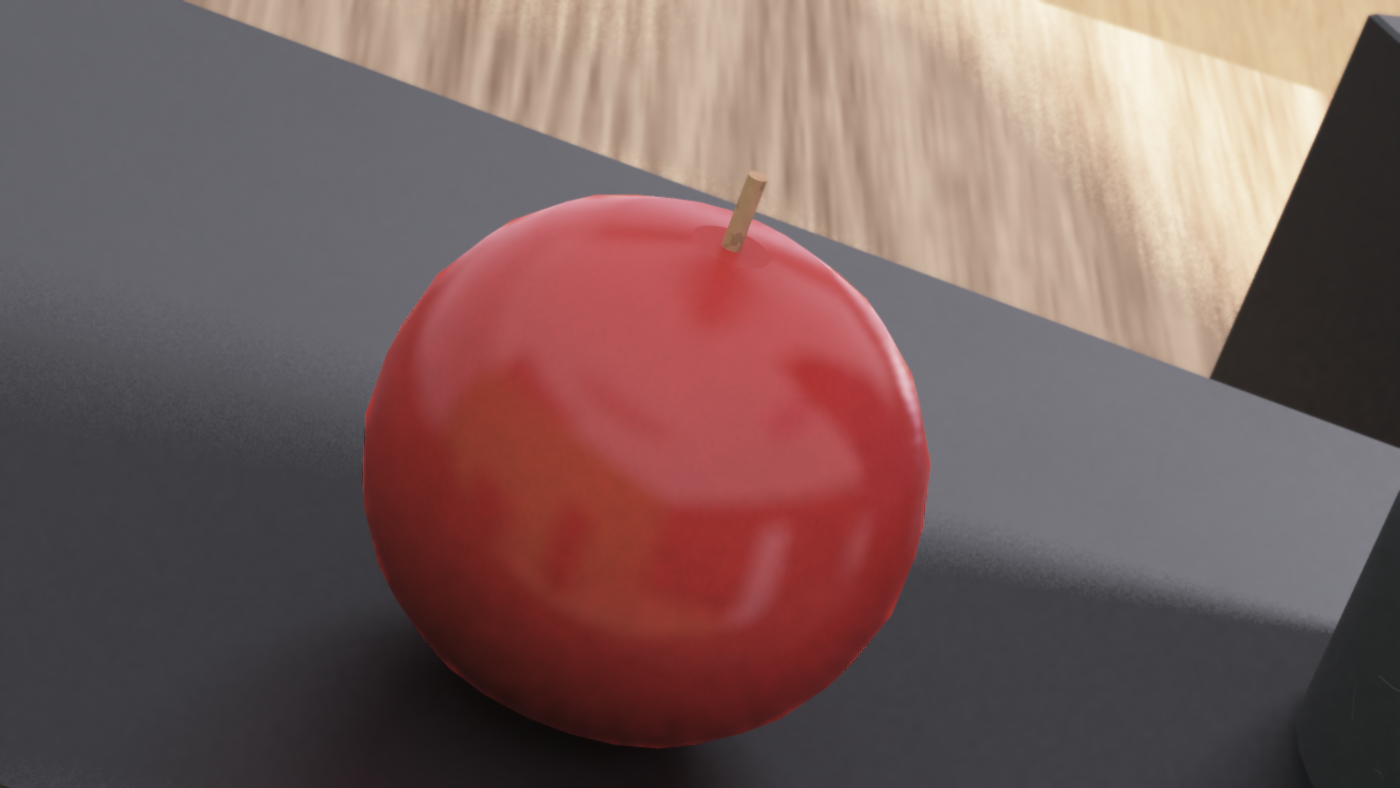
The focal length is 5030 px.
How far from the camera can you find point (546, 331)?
1.995ft

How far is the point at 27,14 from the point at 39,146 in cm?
4.4

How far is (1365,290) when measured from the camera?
978mm

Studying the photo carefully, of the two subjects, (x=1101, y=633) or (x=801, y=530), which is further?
(x=1101, y=633)

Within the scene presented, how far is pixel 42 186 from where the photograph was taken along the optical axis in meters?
0.72

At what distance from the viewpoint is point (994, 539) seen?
728mm

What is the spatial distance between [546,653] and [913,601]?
0.341 ft

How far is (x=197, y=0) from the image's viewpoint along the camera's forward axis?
5.132 feet

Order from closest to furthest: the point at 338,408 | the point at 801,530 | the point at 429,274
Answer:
the point at 801,530 < the point at 338,408 < the point at 429,274

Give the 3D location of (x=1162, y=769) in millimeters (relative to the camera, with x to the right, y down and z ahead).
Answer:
(63, 51, 685)

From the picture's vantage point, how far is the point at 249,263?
2.377ft

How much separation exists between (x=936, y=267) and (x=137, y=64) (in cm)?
82.2

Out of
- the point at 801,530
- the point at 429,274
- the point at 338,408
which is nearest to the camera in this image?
the point at 801,530

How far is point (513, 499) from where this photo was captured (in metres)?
0.60

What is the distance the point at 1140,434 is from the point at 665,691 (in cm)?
18.0

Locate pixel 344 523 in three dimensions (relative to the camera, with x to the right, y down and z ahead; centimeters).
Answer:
(-4.7, 1.7, 66.8)

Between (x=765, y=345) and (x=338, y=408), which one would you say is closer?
(x=765, y=345)

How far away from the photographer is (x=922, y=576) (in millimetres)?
710

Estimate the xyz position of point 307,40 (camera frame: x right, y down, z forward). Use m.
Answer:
(-0.122, -0.110, 1.566)

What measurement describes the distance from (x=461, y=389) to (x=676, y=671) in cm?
4.3

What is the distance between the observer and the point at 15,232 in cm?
70.9

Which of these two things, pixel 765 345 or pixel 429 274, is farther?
pixel 429 274

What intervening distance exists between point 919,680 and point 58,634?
0.415 ft
